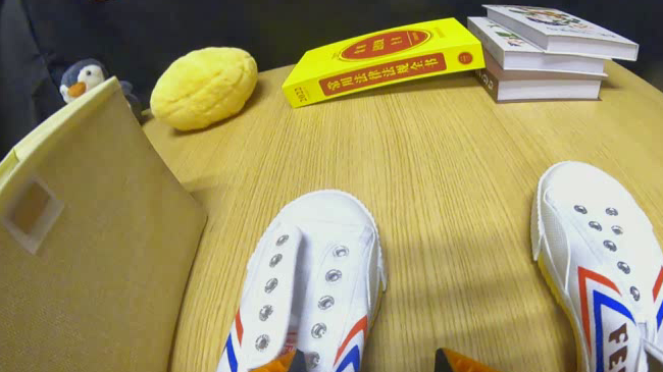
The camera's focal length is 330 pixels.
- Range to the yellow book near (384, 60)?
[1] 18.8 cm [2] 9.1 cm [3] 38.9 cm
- 3
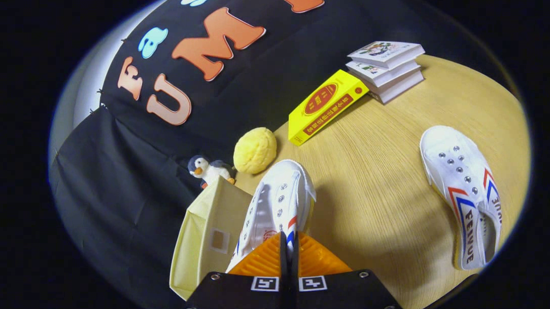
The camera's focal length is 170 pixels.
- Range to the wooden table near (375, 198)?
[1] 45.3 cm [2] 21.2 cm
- 2
